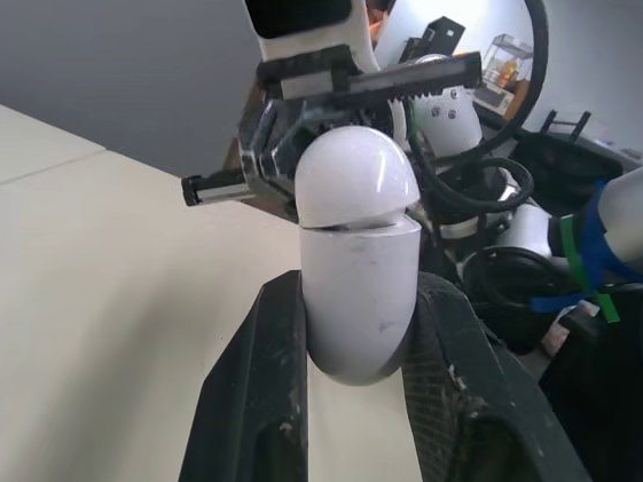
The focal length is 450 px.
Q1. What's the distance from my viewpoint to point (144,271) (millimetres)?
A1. 333 mm

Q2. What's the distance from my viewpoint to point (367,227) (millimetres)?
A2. 76 mm

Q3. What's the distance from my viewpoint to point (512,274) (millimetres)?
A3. 314 mm

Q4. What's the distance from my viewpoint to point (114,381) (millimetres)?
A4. 220 mm

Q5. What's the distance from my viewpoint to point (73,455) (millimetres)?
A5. 177 mm

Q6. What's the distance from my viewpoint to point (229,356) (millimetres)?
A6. 68 mm

